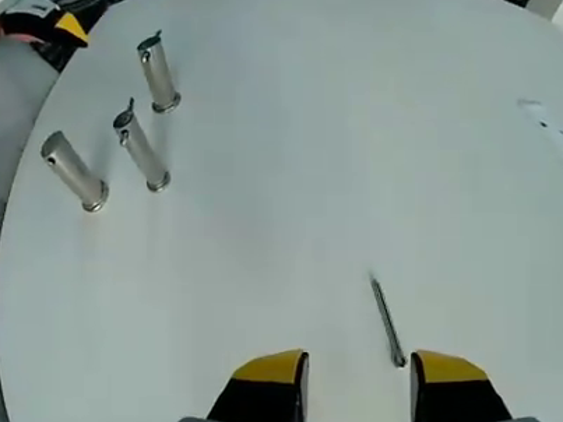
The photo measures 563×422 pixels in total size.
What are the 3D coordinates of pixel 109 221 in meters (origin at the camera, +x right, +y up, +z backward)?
(-0.124, -0.006, -0.186)

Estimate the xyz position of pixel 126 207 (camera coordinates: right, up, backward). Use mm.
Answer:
(-111, 4, -190)

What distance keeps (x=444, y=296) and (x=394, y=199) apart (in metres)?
0.072

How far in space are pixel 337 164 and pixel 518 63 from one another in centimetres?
36.4

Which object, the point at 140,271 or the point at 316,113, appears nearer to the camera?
the point at 140,271

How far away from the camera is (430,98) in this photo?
234mm

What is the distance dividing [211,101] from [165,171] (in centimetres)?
7.6

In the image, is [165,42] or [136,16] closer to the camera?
[165,42]

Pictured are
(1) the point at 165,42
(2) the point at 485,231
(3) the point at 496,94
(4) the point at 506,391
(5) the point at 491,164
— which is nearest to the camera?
(4) the point at 506,391

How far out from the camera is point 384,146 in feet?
0.676

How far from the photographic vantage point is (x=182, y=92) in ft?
0.799

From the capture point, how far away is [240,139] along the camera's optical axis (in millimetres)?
213

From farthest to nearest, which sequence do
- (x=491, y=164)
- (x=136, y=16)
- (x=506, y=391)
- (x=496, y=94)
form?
(x=136, y=16)
(x=496, y=94)
(x=491, y=164)
(x=506, y=391)

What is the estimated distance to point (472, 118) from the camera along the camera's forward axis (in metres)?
0.224

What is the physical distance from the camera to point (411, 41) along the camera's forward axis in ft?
0.942

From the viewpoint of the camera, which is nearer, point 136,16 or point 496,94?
point 496,94

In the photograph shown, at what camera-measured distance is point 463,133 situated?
0.214 m

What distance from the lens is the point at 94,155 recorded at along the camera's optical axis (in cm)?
21.7

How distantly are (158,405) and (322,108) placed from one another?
0.236 m

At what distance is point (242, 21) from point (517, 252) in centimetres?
37.3

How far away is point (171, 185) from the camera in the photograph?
19.7 cm

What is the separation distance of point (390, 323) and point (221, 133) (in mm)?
174

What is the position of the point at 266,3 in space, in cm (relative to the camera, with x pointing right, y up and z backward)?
(-3.7, 28.2, -33.5)
